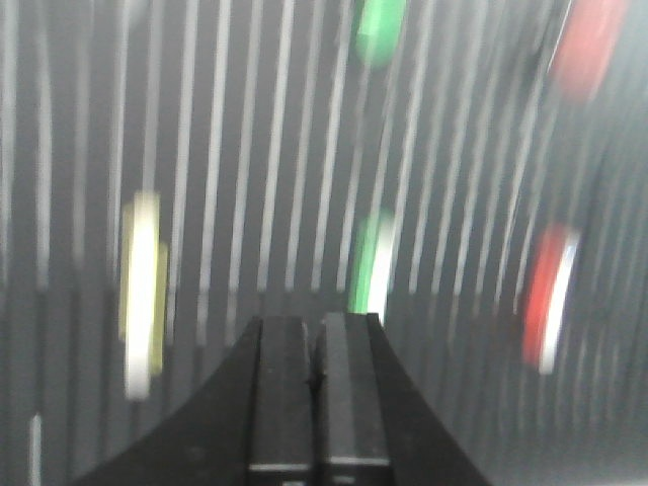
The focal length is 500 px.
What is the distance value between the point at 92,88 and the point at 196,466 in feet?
0.745

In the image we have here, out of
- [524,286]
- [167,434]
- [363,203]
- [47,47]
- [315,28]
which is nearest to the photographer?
[167,434]

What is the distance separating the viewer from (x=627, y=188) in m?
0.357

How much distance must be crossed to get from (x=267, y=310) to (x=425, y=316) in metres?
0.103

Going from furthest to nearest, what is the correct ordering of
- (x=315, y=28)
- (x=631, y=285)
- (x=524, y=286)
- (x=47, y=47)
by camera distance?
(x=631, y=285) > (x=524, y=286) > (x=315, y=28) > (x=47, y=47)

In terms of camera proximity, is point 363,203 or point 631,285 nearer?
point 363,203

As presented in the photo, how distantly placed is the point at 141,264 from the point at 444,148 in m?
0.191

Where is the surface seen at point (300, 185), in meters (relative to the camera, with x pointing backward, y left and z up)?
(-0.284, 0.007, 0.021)

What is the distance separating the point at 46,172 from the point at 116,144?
0.117ft

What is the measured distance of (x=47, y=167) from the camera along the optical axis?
0.246m

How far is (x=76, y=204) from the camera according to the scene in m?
0.251

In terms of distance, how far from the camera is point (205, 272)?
0.900ft

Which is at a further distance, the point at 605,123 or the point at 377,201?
the point at 605,123

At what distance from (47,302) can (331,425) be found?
0.732 feet

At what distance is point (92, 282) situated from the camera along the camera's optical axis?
10.16 inches

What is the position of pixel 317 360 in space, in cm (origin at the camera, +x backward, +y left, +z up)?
(-10.2, -0.1, -2.8)

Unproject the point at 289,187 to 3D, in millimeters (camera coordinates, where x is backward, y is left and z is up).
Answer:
(-283, 13, 19)

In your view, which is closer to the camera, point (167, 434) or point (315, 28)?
point (167, 434)

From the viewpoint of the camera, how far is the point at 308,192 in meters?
0.286

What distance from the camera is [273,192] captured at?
28.0 cm

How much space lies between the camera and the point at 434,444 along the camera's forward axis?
2.82 inches

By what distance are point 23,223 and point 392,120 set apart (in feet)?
0.670

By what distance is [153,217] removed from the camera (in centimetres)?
26.3
